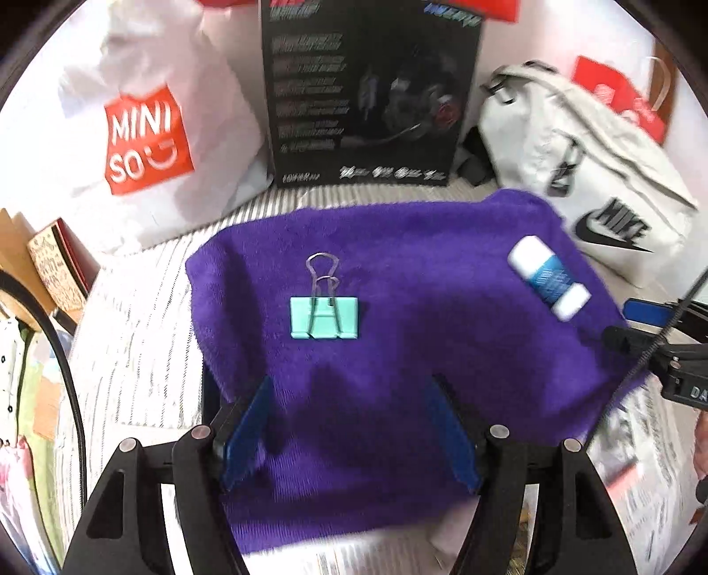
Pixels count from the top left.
the point at 518,437 distance from viewpoint:
13.6 centimetres
nearer to lens (the point at 304,227 / the point at 176,251):
The point at 304,227
depth reading for the point at 413,227:
21.9 centimetres
depth to the point at 468,525:
11.0 centimetres
additional distance the point at 260,306 beyond the point at 379,537:
7.6 centimetres
